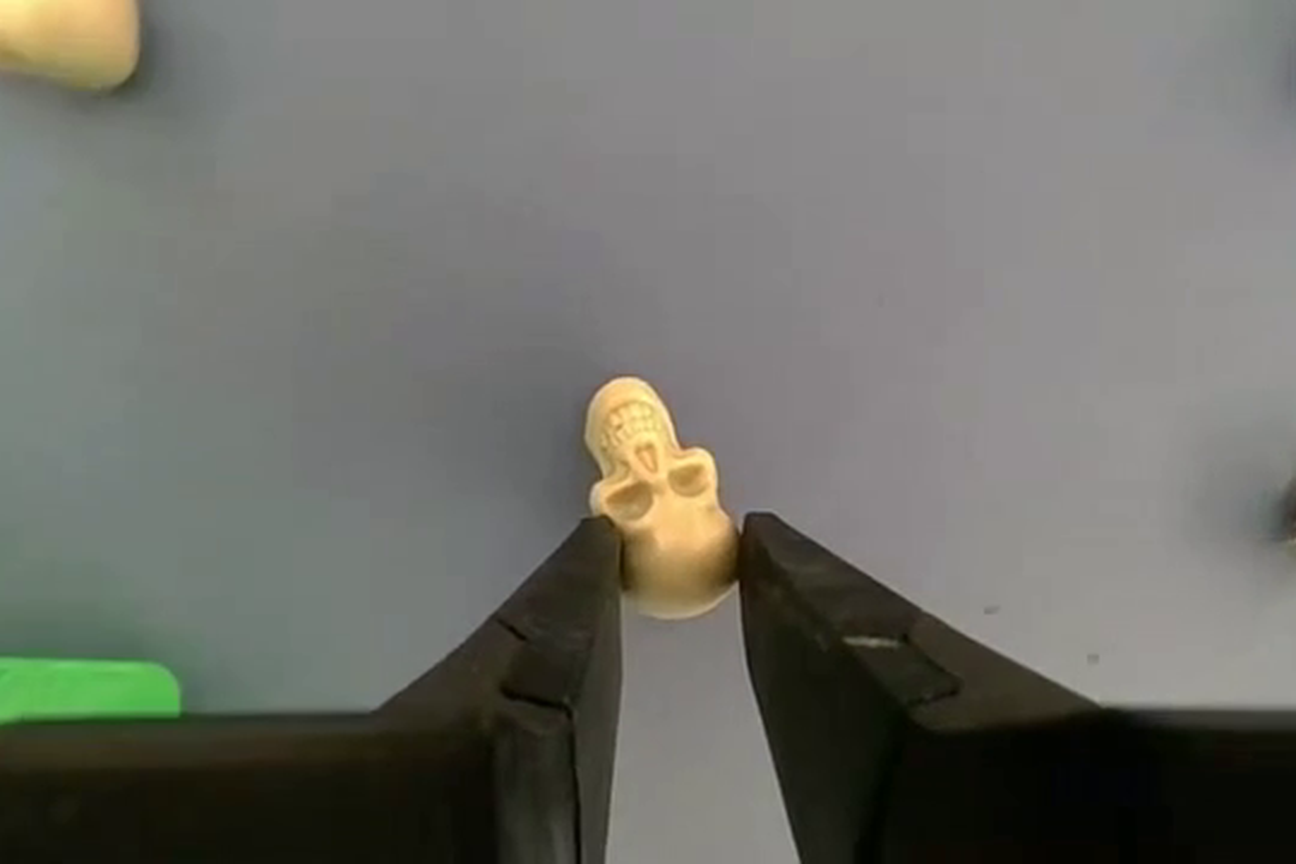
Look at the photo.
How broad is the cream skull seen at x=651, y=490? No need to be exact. I'd put it at 2 cm.
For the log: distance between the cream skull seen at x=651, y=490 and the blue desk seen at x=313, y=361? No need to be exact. 5 cm or so.
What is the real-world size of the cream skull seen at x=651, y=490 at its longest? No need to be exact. It's 4 cm long.
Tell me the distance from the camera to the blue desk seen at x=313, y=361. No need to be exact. Estimated at 11 cm.
